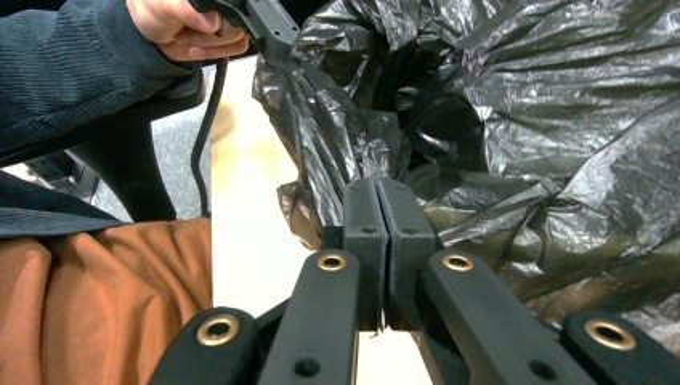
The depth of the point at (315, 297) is 6.3 cm.
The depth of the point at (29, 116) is 32.8 cm.
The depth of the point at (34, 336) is 26.7 cm.
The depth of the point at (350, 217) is 8.9 cm.
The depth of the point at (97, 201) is 131.6 cm.
